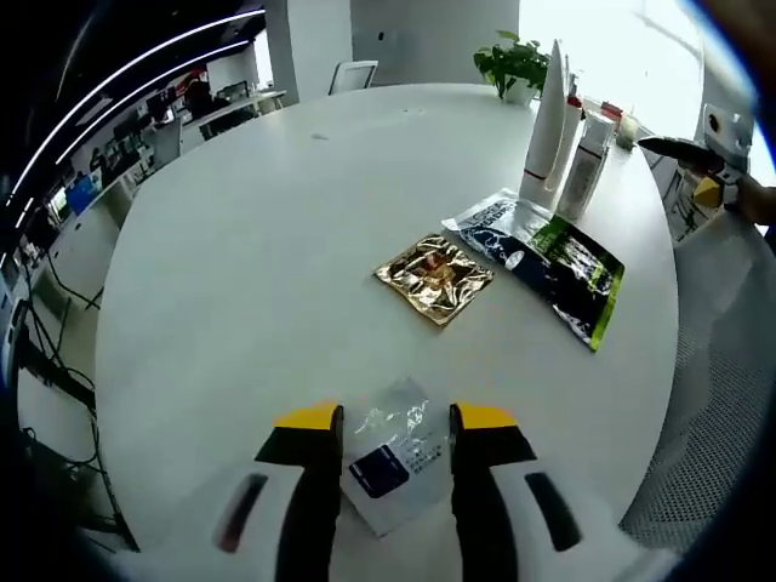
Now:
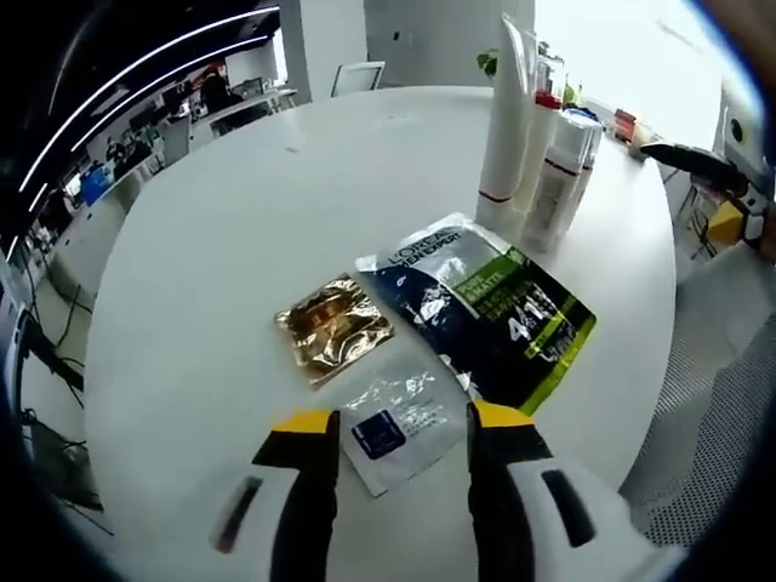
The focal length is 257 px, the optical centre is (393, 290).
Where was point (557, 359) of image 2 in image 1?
[607, 293]
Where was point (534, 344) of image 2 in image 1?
[591, 283]
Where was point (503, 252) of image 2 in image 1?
[549, 219]
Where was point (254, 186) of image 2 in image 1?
[291, 167]
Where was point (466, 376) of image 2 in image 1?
[556, 306]
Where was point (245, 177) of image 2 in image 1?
[276, 161]
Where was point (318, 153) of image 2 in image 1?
[349, 139]
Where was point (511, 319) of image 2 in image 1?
[572, 264]
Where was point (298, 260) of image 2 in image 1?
[378, 224]
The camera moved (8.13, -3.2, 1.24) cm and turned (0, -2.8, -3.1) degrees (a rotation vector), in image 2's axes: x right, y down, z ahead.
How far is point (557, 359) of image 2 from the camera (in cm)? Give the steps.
Match in image 1: (607, 293)
Lens distortion: too large to triangulate
Estimated depth ≈ 13.9 cm
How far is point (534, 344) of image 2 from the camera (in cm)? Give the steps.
Match in image 1: (591, 283)
Lens distortion: too large to triangulate
Estimated depth ≈ 14.6 cm
